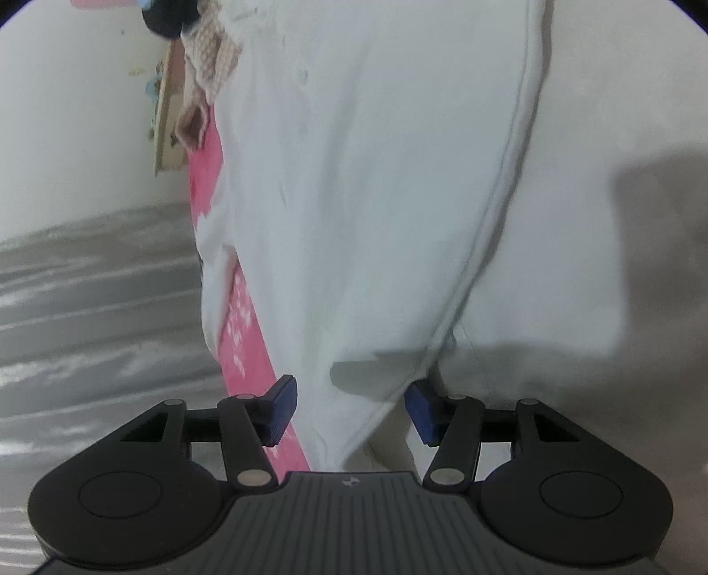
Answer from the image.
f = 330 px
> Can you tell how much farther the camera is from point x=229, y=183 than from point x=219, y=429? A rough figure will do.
About 25 cm
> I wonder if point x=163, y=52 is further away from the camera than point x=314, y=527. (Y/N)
Y
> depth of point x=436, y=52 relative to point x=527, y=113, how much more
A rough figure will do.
About 2 cm
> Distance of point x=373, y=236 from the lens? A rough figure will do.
About 16 cm
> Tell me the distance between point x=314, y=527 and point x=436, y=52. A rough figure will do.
About 16 cm
